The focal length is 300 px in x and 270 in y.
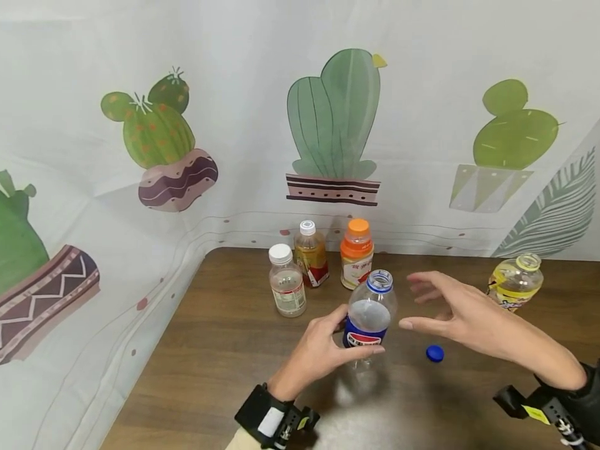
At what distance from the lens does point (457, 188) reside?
563 millimetres

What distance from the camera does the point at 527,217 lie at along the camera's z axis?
1.944 ft

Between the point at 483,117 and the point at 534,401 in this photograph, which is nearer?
the point at 534,401

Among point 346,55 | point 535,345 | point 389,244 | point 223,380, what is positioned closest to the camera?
point 535,345

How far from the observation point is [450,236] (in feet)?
2.18

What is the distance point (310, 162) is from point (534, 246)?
0.55 m

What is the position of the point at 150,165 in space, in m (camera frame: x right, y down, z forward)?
(-0.255, -0.114, 0.531)

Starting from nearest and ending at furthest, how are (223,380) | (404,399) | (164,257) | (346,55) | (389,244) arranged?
(346,55) → (404,399) → (223,380) → (164,257) → (389,244)

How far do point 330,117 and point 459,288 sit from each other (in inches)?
13.74

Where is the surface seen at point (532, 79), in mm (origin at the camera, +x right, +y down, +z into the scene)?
(326, -227, 401)

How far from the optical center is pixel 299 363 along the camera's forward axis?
1.298 ft

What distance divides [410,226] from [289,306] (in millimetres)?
327

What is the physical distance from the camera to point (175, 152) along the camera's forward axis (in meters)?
0.53

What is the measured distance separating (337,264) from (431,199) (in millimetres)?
274

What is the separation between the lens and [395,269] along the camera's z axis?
31.56 inches

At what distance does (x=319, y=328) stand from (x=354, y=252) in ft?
0.70

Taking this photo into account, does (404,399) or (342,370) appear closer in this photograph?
(404,399)

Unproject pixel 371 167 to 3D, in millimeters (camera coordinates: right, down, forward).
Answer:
(134, -120, 554)

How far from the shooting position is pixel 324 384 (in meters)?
0.53

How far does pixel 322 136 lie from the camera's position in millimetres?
524

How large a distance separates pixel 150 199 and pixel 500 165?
2.069 ft

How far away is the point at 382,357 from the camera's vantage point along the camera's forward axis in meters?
0.55

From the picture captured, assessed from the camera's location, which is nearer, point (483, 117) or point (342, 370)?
point (483, 117)
